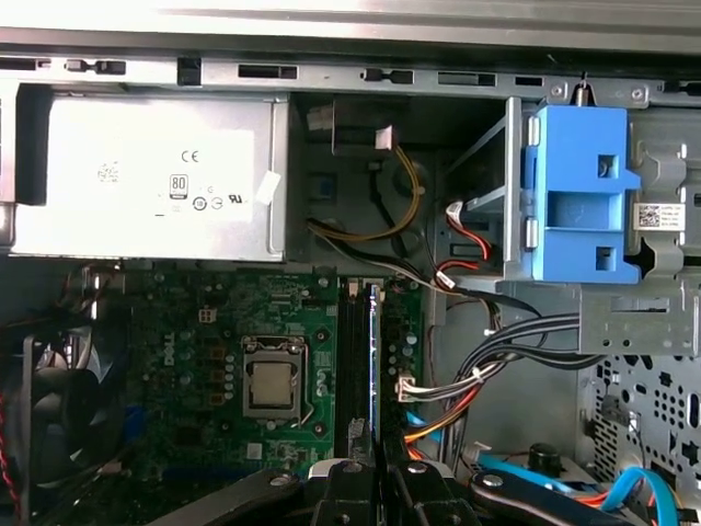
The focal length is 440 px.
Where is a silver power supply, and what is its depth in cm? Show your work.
Position in the image: (144, 176)
Edge pixels: (47, 177), (284, 181)
Apparent span = sqrt((284 - 47)**2 + (181 - 177)**2) = 237 px
True span ~ 11.3 cm
Depth = focal length * true span / apparent span = 440 * 11.3 / 237 = 21.0 cm
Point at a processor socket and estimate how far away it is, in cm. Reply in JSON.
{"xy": [271, 384], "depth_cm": 34.3}
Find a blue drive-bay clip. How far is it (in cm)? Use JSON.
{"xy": [581, 192], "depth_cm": 19.8}
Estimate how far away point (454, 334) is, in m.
0.365
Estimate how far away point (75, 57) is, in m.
0.195
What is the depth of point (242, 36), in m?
0.192
